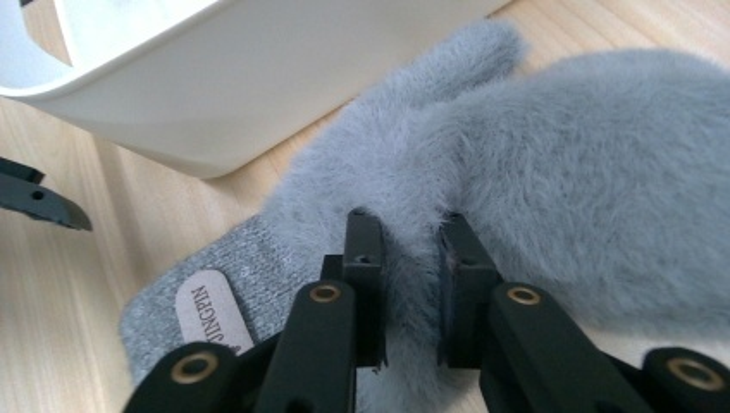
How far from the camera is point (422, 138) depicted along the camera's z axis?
88 millimetres

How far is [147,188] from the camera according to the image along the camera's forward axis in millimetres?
217

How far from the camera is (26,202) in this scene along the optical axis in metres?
0.112

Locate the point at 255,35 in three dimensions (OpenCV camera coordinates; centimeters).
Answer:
(-3.6, -5.7, 12.5)

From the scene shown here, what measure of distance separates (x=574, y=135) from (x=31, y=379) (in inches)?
10.71

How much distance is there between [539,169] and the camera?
0.269 feet

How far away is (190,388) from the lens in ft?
0.162

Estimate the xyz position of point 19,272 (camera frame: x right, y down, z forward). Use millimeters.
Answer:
(-205, 40, 222)

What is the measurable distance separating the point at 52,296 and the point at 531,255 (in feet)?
0.827

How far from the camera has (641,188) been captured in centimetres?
8.0

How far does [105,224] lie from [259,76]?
0.145 meters

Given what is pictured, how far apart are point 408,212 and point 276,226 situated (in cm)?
3.6

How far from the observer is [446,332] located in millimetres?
75

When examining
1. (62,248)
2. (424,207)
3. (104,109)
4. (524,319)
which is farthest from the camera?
(62,248)

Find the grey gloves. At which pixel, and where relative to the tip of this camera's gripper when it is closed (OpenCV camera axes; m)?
[550, 162], offset (0.032, -0.016, -0.030)

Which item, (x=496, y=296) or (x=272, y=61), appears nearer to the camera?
(x=496, y=296)

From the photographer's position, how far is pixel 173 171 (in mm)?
215

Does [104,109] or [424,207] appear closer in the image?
[424,207]
